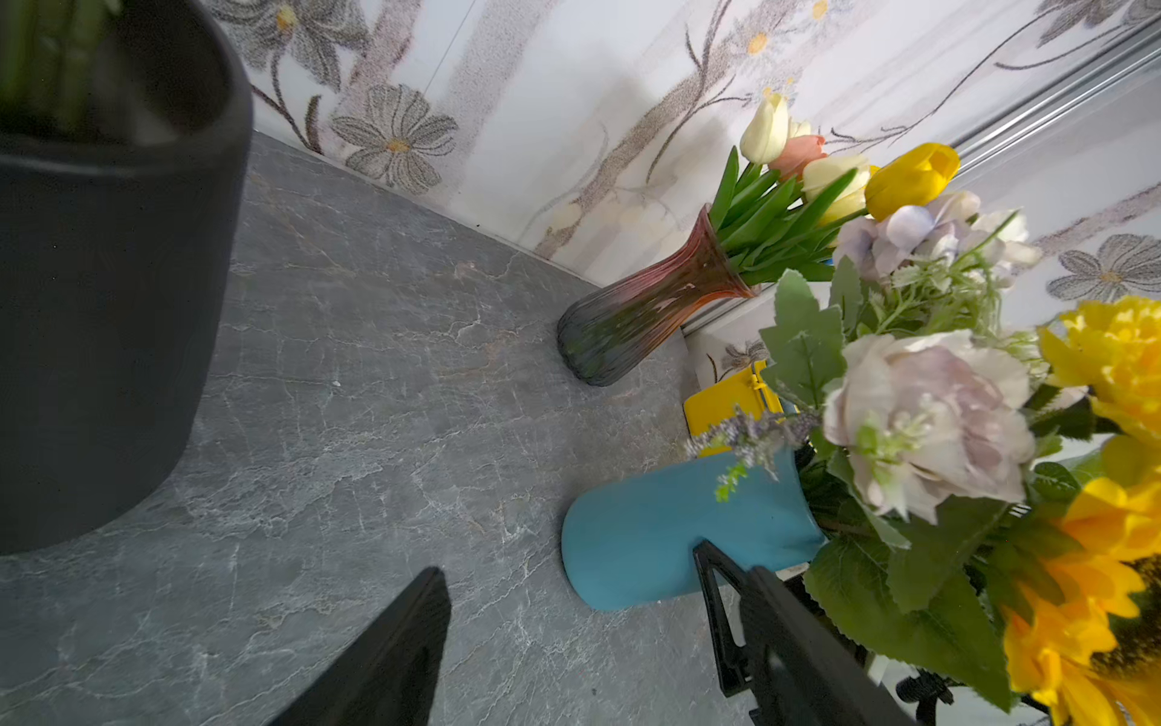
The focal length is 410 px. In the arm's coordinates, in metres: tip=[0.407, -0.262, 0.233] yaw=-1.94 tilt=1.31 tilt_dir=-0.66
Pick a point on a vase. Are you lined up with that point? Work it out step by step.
Vase: pixel (627, 541)
Where the gripper would land if lowered straight down: (287, 668)
Gap right in the image ≈ 0.171 m
Gap up in the image ≈ 0.078 m
Image right, in the arm's axes = (cos(yaw), sin(yaw)) = (cos(-1.94), sin(-1.94)) = (-0.361, -0.933)
Image up, in the arm's axes = (-sin(yaw), cos(yaw)) = (0.933, -0.361)
Move = gap right × image right + gap up × image up = 0.171 × (-0.361, -0.933) + 0.078 × (0.933, -0.361) = (0.011, -0.188) m
Goal = tip + move = (0.407, -0.262) + (0.011, -0.188) = (0.418, -0.450) m
Length of the move = √(0.011² + (-0.188)²) = 0.188 m
Lined up (within 0.02 m)? 0.188 ≥ 0.02, so no
